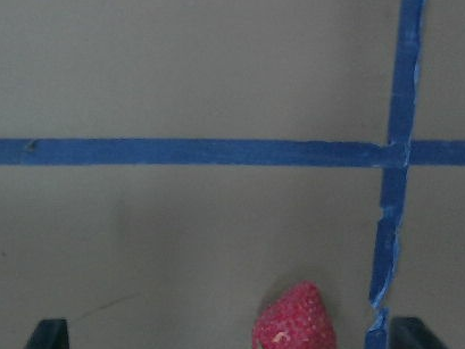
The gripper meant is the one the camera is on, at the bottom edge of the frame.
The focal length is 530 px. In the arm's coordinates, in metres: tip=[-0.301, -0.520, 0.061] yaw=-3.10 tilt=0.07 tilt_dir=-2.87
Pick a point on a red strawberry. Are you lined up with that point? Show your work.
Red strawberry: pixel (295, 337)
Where the gripper would land: (212, 278)
Offset right in the picture ≈ 0.027 m
Offset up in the picture ≈ -0.015 m
Picture right, in the arm's axes = (cos(yaw), sin(yaw)) = (cos(-3.10), sin(-3.10)) = (-0.999, -0.042)
Picture up, in the arm's axes = (-sin(yaw), cos(yaw)) = (0.042, -0.999)
Move = offset right × picture right + offset up × picture up = 0.027 × (-0.999, -0.042) + (-0.015) × (0.042, -0.999) = (-0.028, 0.014) m
Target = tip + move = (-0.301, -0.520) + (-0.028, 0.014) = (-0.329, -0.506) m
Distance to move = √((-0.028)² + 0.014²) = 0.031 m
Lined up (within 0.02 m)? 0.031 ≥ 0.02, so no
